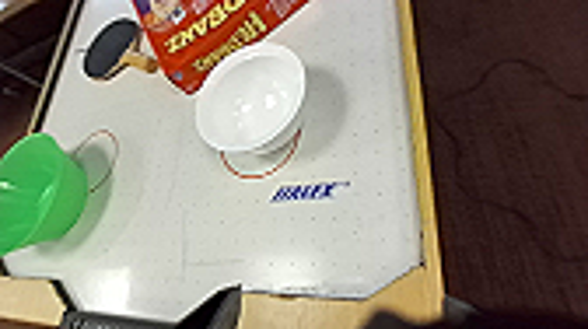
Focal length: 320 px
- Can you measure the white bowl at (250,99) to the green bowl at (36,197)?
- Just about 47.6cm.
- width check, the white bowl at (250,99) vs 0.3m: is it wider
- No
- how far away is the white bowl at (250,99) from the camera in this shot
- About 42.7cm.
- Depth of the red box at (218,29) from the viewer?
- That's 46.5cm.
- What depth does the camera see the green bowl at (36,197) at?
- Looks like 59.0cm.
